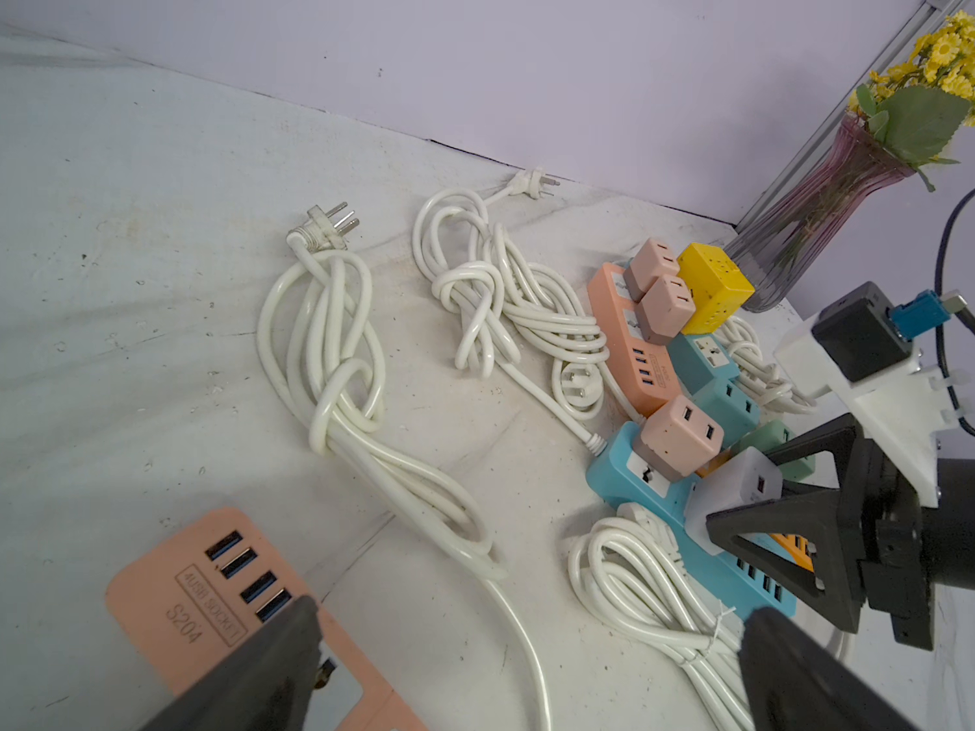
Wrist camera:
the blue plastic power strip at <622, 477> horizontal side vs hand = right
the peach power strip at <202, 591> offset from the jaw tips along pointing direction = 56 millimetres
the peach power strip at <202, 591> lateral displacement relative to the gripper = 131 millimetres left
remaining stroke from the gripper tips to the blue plastic power strip at <622, 477> = 177 millimetres
